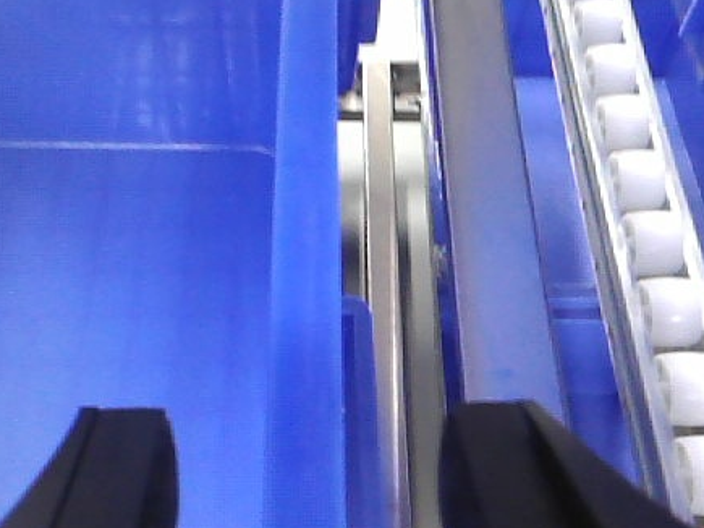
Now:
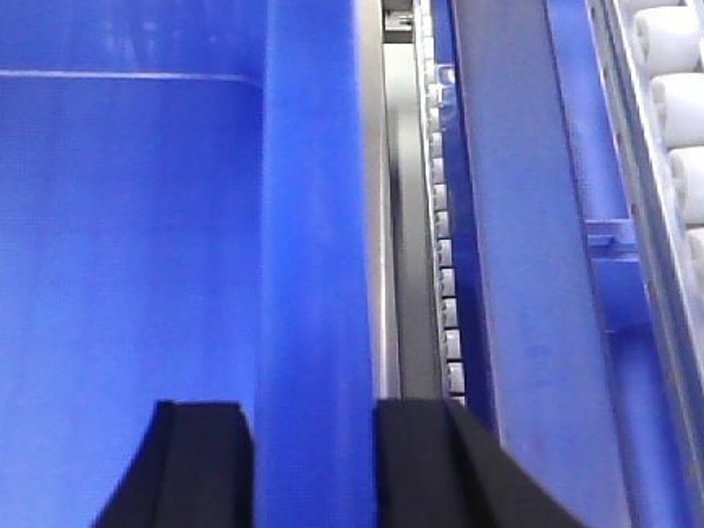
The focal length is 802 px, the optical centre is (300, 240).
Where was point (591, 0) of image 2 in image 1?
[561, 89]
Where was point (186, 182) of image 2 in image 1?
[218, 236]
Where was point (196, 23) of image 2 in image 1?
[229, 107]
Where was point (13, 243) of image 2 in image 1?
[76, 284]
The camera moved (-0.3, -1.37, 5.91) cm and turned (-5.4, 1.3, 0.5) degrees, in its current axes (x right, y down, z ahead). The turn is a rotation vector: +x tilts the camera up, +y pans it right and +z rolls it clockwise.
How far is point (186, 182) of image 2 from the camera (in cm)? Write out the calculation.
Match in image 1: (218, 236)
Lens distortion: small
Without the rotation = (218, 236) rotated by (5.4, -1.3, -0.5) degrees = (199, 161)
Parallax in y = 161 - 182 = -21 px
Pixels from centre = 161 - 240 = -79 px
Depth = (focal length * move down - pixels from centre * move ahead) / parallax = (802 * (-1.37) - (-79) * 5.91) / (-21) = (-1098.74 - (-466.89)) / (-21) = -631.85 / (-21) = 30.1 cm
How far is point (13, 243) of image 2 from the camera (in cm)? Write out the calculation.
Match in image 1: (76, 284)
Lens distortion: small
Without the rotation = (76, 284) rotated by (5.4, -1.3, -0.5) degrees = (57, 210)
Parallax in x = 57 - 13 = 44 px
Pixels from centre = 57 - 300 = -243 px
Depth = (focal length * move right - pixels from centre * move ahead) / parallax = (802 * (-0.3) - (-243) * 5.91) / 44 = (-240.6 - (-1436.13)) / 44 = 1195.53 / 44 = 27.2 cm
